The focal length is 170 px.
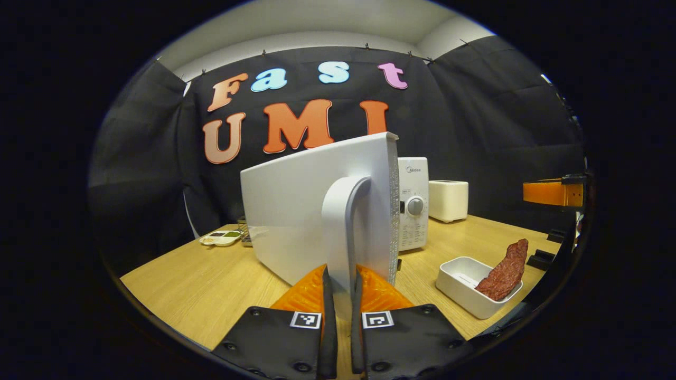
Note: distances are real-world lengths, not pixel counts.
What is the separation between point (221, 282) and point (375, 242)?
14.03 inches

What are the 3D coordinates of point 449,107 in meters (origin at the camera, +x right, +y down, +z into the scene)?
(0.673, -0.581, 0.729)

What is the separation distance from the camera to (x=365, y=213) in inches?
5.11

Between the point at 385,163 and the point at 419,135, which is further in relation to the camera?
the point at 419,135

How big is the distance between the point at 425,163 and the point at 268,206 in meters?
0.34

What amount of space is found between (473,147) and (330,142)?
819 millimetres

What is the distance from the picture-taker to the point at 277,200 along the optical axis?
0.685 ft

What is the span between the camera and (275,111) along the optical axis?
0.77 metres

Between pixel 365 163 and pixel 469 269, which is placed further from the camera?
pixel 469 269

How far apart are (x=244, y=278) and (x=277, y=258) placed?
14.4 cm

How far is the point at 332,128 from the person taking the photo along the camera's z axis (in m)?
0.81

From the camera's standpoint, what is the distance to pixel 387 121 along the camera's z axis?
0.81 meters

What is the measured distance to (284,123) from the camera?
786mm

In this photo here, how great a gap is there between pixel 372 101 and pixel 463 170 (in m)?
0.66

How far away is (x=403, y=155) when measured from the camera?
2.593 ft

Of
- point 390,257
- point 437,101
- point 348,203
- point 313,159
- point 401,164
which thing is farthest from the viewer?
point 437,101

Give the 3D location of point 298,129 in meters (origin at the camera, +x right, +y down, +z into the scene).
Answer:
(-0.202, -0.370, 0.798)

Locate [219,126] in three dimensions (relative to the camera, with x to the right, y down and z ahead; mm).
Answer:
(-690, -434, 742)

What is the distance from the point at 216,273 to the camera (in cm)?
28.2

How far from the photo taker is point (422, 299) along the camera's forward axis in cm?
18.9

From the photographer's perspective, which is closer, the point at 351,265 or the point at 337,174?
the point at 351,265

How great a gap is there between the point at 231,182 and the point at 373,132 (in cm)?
83.0

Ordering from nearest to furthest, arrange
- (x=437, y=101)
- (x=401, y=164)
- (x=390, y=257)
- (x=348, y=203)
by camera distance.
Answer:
(x=348, y=203)
(x=390, y=257)
(x=401, y=164)
(x=437, y=101)
